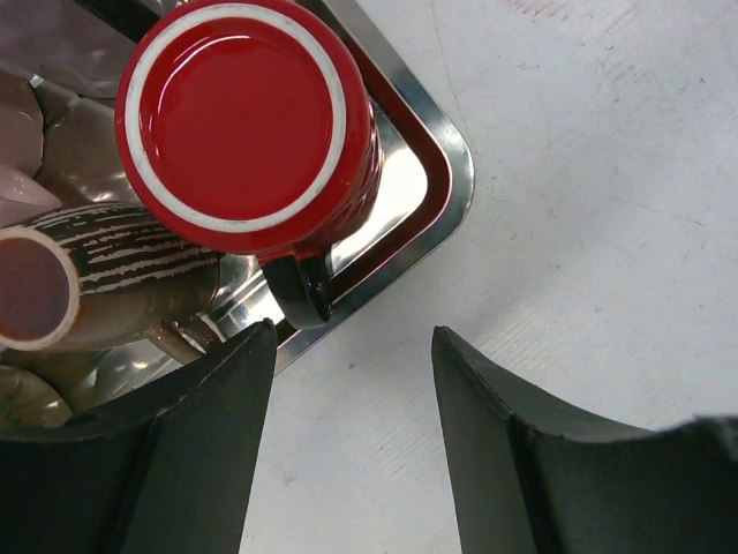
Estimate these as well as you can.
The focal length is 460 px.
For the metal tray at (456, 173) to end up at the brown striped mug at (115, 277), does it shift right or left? Left
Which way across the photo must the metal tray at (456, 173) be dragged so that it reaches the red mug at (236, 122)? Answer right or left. Left
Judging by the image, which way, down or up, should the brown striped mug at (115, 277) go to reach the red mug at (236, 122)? Up
